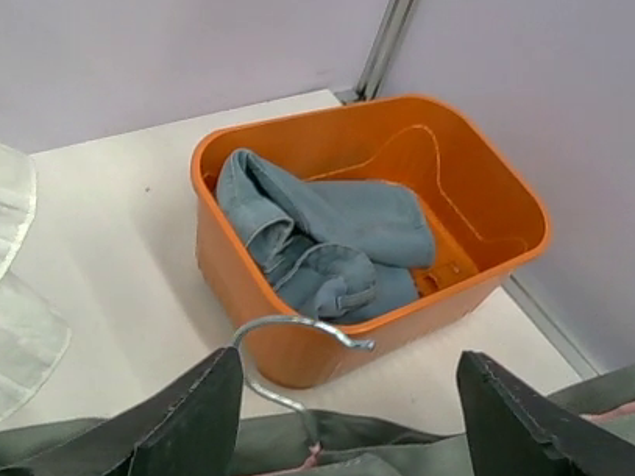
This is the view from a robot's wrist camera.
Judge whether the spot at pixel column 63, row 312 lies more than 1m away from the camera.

No.

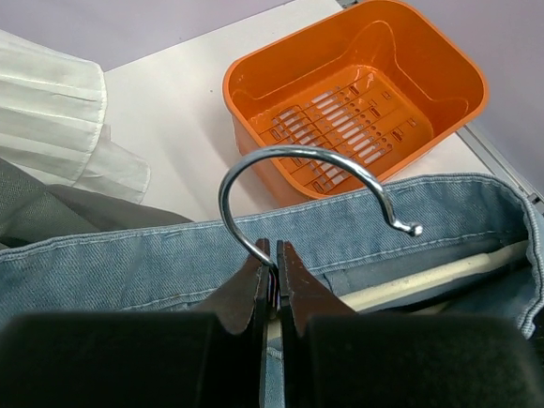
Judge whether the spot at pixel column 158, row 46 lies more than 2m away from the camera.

No.

